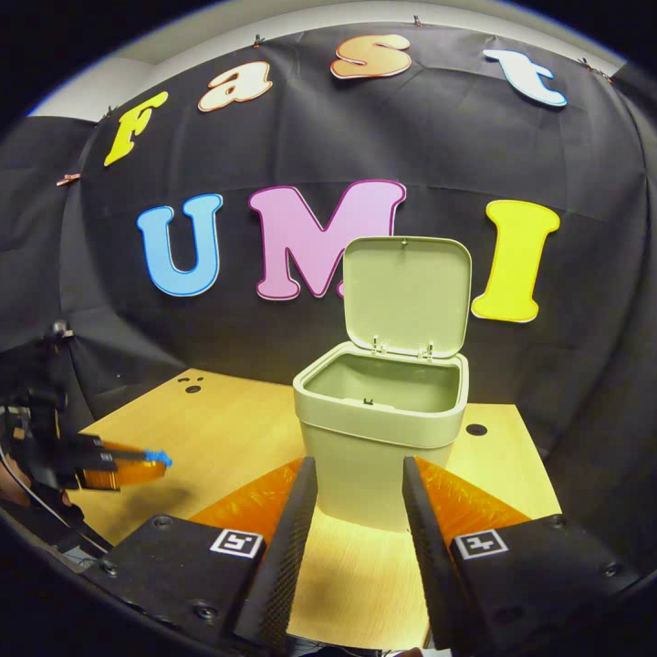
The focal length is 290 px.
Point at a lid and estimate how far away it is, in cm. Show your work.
Location: (407, 272)
Edges: (344, 293), (469, 298)
Span in the image = √((469 − 344)² + (298 − 293)²) = 125 px
Real span ≈ 19.5 cm
Distance = focal length × real span / span in the image = 290 × 19.5 / 125 = 45.2 cm
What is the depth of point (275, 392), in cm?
82.9
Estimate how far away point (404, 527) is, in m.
0.348
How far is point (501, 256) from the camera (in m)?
0.542
